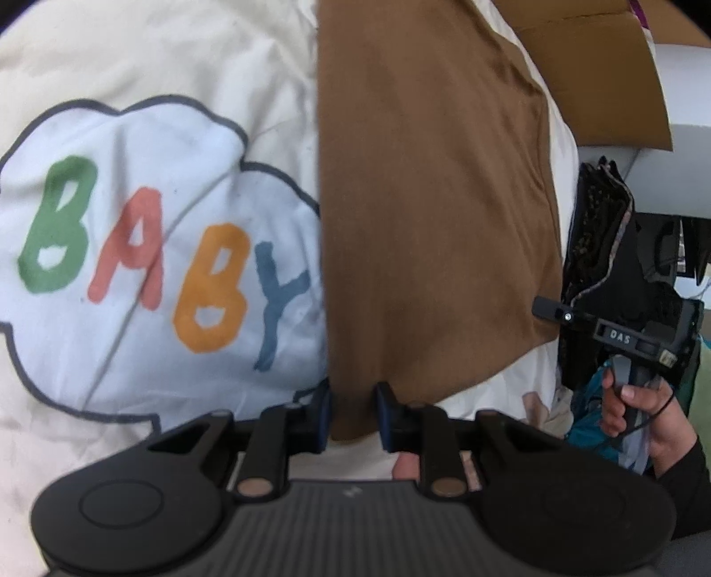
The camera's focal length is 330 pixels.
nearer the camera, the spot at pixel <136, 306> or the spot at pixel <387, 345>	the spot at pixel <136, 306>
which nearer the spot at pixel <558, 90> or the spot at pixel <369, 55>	the spot at pixel <369, 55>
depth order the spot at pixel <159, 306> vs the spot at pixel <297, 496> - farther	the spot at pixel <159, 306>
